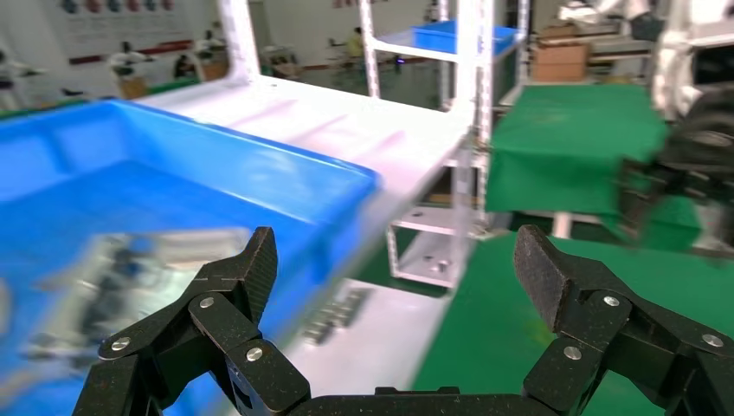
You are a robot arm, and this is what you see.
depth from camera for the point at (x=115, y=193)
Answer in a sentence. The point at (x=115, y=193) appears at a camera distance of 38.0 cm.
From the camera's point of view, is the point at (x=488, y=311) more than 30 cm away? Yes
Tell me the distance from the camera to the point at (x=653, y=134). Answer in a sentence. The camera sees the point at (x=653, y=134) at a depth of 136.5 cm.
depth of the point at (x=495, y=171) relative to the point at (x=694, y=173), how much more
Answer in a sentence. Relative to the point at (x=694, y=173), the point at (x=495, y=171) is further back by 107.0 cm.
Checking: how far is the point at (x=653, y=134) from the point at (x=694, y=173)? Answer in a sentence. The distance separating the point at (x=653, y=134) and the point at (x=694, y=173) is roughly 134.4 cm.
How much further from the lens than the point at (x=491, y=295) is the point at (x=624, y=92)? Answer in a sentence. Measured from the camera, the point at (x=624, y=92) sits behind the point at (x=491, y=295) by 121.3 cm.
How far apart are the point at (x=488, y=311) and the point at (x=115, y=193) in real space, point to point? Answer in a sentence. The distance from the point at (x=488, y=311) to the point at (x=115, y=193) is 55.6 cm.
